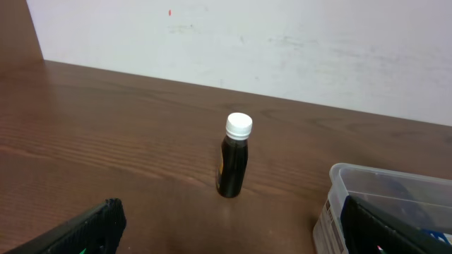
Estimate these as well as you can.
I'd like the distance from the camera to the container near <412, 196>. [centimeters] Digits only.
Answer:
24.9
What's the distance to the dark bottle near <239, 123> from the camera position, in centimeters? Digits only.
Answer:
26.0
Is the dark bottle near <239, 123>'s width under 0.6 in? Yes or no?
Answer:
No.
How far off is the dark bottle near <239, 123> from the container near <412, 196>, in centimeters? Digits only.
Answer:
20.6
